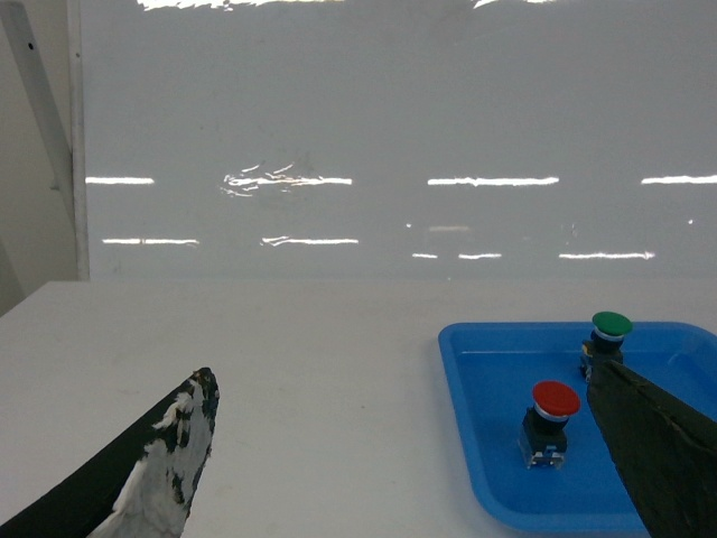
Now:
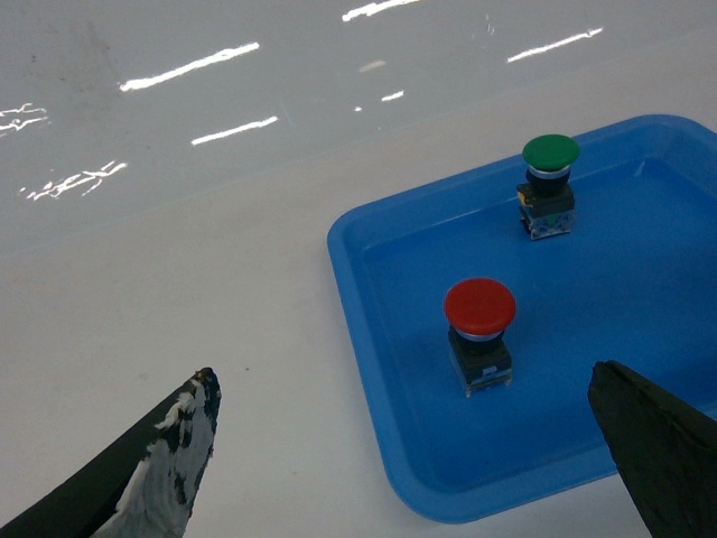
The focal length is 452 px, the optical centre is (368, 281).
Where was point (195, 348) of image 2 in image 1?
[322, 382]
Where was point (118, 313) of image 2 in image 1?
[263, 343]
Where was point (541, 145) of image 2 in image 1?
[606, 316]
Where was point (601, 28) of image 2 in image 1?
[654, 254]
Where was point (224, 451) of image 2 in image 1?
[341, 454]
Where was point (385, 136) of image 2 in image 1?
[480, 281]
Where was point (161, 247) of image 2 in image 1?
[299, 308]
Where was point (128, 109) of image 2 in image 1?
[307, 209]
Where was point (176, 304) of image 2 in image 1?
[309, 349]
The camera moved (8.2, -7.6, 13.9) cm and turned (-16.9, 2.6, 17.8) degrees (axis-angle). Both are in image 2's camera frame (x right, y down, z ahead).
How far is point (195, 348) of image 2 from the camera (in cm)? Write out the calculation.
Match in image 1: (322, 382)
Lens distortion: small
Corrected for the turn = (322, 382) rotated by (16.9, -2.6, -17.8) degrees = (315, 261)
Shift in x = 315 - 195 = 120 px
Pixels from centre = 315 - 368 = -53 px
Depth = (focal length · move right - pixels from centre · move ahead) / shift = (452 · 8.2 - (-53) · 13.9) / 120 = (3706.4 - (-736.7)) / 120 = 4443.1 / 120 = 37.0 cm
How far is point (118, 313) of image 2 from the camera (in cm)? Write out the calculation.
Match in image 1: (263, 343)
Lens distortion: small
Corrected for the turn = (263, 343) rotated by (16.9, -2.6, -17.8) degrees = (246, 243)
Shift in x = 246 - 118 = 128 px
Pixels from centre = 246 - 368 = -122 px
Depth = (focal length · move right - pixels from centre · move ahead) / shift = (452 · 8.2 - (-122) · 13.9) / 128 = (3706.4 - (-1695.8)) / 128 = 5402.2 / 128 = 42.2 cm
